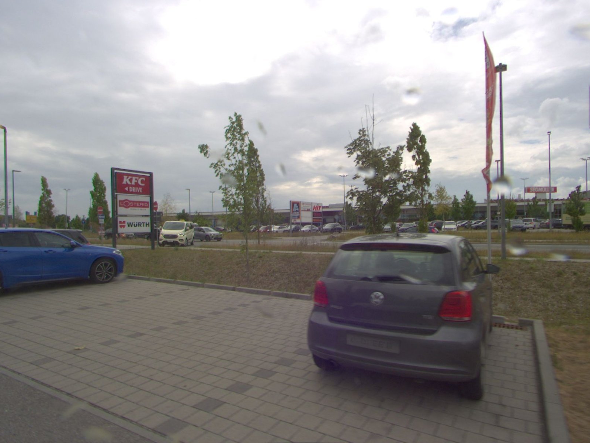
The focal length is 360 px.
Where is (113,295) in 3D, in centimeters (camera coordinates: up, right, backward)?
(-163, -415, -837)

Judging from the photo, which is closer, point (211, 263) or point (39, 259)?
point (39, 259)

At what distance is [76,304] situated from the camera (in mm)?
7422

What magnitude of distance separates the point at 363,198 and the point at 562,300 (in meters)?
6.96

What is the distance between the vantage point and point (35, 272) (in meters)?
8.89

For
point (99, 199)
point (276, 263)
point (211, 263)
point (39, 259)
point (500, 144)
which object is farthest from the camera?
point (99, 199)

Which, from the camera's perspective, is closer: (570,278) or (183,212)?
(570,278)

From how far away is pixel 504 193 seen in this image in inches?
524

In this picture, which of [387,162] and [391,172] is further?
[387,162]

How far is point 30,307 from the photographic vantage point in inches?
281

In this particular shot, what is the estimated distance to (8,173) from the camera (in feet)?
56.9

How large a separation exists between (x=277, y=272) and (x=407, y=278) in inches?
517

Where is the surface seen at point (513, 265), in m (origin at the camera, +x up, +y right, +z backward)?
(-1.50, 7.77, -12.64)

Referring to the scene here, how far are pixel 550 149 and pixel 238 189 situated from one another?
39.0 meters

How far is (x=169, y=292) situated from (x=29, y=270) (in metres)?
3.33

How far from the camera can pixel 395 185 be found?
10300 millimetres

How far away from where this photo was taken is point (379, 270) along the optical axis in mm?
3590

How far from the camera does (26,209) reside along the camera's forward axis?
68.1m

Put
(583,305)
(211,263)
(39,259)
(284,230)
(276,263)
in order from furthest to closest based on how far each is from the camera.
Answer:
(284,230) → (211,263) → (276,263) → (583,305) → (39,259)

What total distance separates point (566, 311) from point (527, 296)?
1.10 m

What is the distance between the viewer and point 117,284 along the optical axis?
997cm

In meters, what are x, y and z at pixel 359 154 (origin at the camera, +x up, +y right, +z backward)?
(2.08, 2.10, -11.74)

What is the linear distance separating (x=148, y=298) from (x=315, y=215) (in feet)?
149
